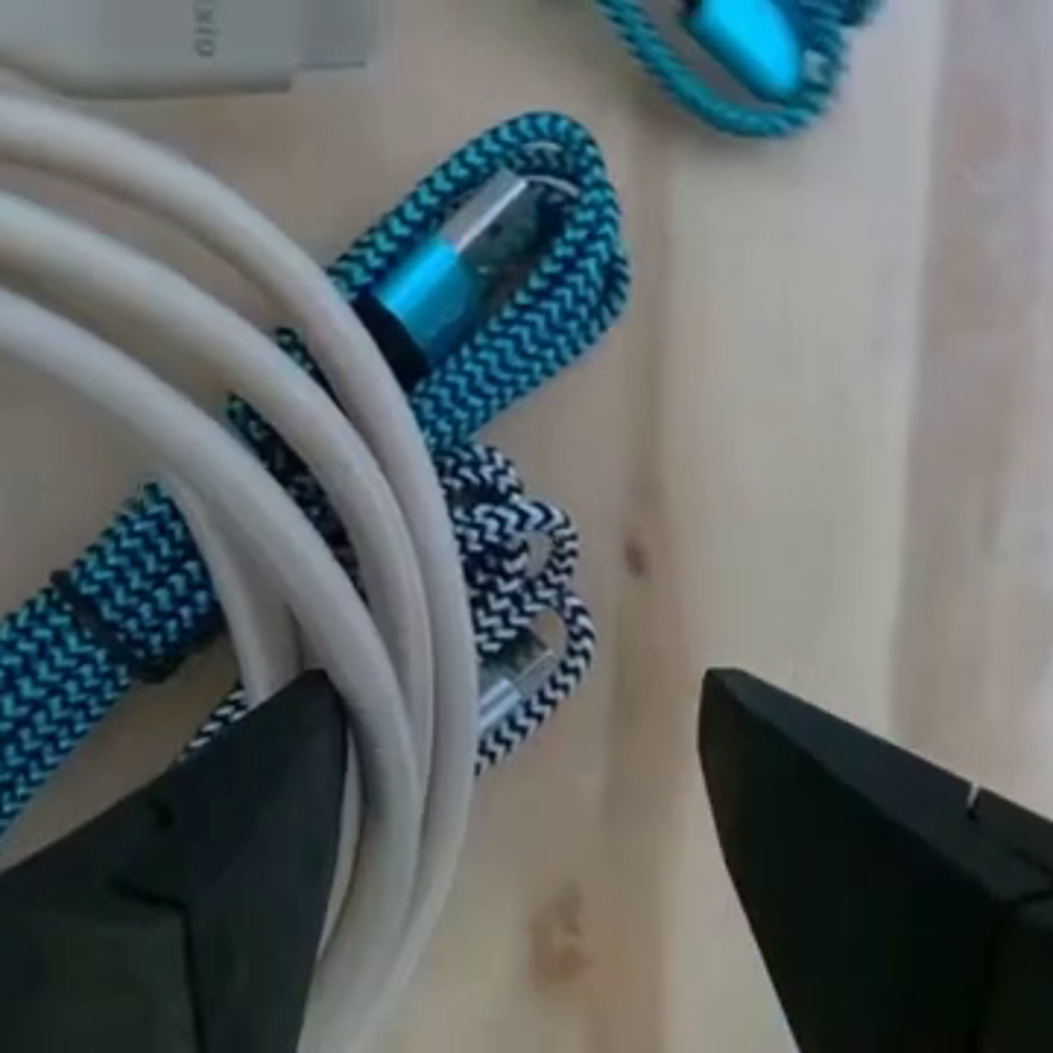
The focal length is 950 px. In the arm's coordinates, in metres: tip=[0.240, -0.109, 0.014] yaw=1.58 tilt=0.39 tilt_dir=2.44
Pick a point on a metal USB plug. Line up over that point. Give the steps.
Metal USB plug: pixel (466, 250)
Going straight down, the gripper lands at: (498, 689)
Gap right in the picture: about -0.003 m
Gap up in the picture: about 0.053 m
Picture right, in the arm's axes = (cos(yaw), sin(yaw)) = (cos(1.58), sin(1.58)) = (-0.009, 1.000)
Picture up, in the arm's axes = (-sin(yaw), cos(yaw)) = (-1.000, -0.009)
Move = gap right * picture right + gap up * picture up = -0.003 * (-0.009, 1.000) + 0.053 * (-1.000, -0.009) = (-0.053, -0.003) m
New position = tip + move = (0.240, -0.109) + (-0.053, -0.003) = (0.187, -0.112) m
Distance to move = sqrt((-0.053)^2 + (-0.003)^2) = 0.053 m
Lined up already (within 0.02 m)? 0.053 >= 0.02, so no
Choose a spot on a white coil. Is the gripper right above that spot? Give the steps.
White coil: pixel (364, 630)
Going straight down, the gripper lands at: (498, 689)
Gap right in the picture: about -0.018 m
Gap up in the picture: about 0.009 m
Picture right, in the arm's axes = (cos(yaw), sin(yaw)) = (cos(1.58), sin(1.58)) = (-0.009, 1.000)
Picture up, in the arm's axes = (-sin(yaw), cos(yaw)) = (-1.000, -0.009)
Move = gap right * picture right + gap up * picture up = -0.018 * (-0.009, 1.000) + 0.009 * (-1.000, -0.009) = (-0.009, -0.018) m
New position = tip + move = (0.240, -0.109) + (-0.009, -0.018) = (0.231, -0.127) m
Distance to move = sqrt((-0.009)^2 + (-0.018)^2) = 0.02012 m
Lined up (within 0.02 m)? 0.02012 >= 0.02, so no
